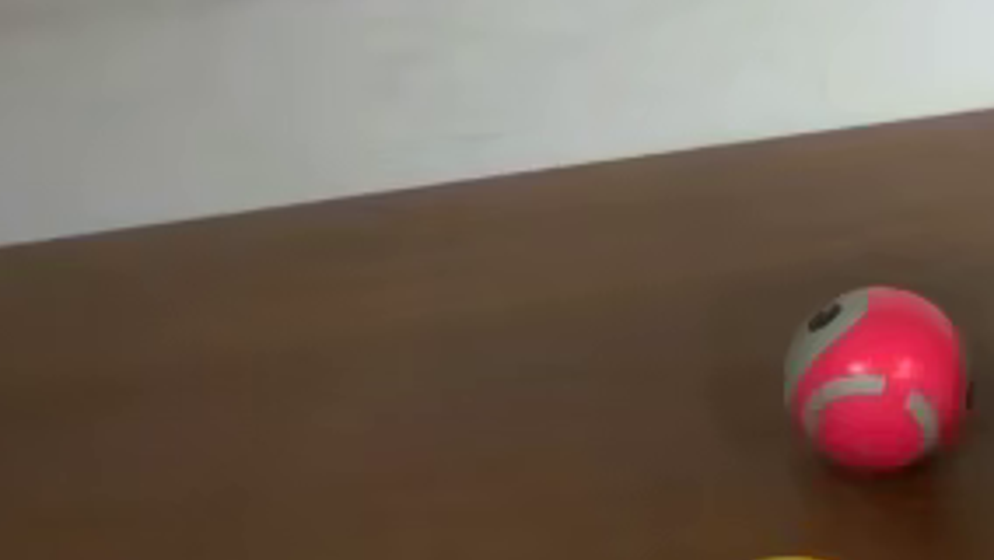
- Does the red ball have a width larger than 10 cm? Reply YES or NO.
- NO
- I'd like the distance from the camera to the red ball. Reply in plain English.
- That's 34.9 cm.
